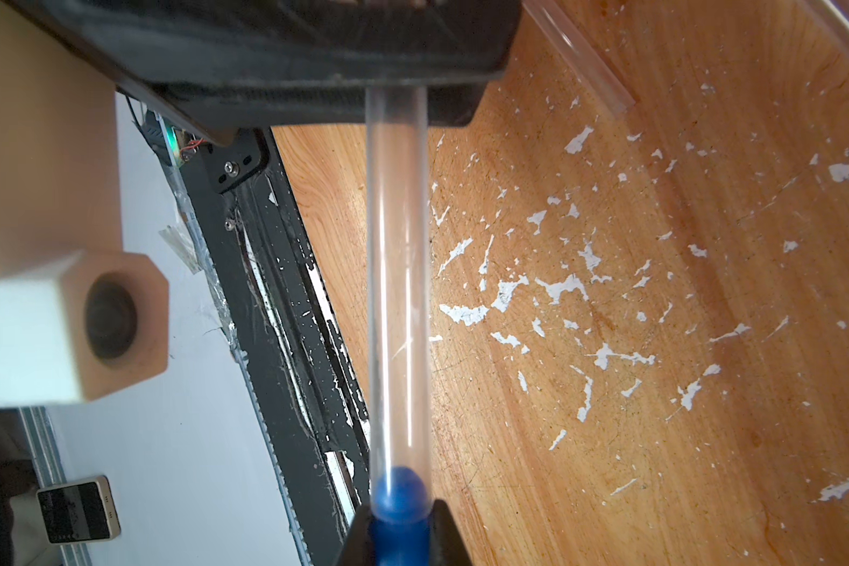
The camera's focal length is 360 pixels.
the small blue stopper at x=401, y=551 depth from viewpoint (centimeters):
8.1
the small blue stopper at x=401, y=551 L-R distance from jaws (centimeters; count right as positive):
-0.1
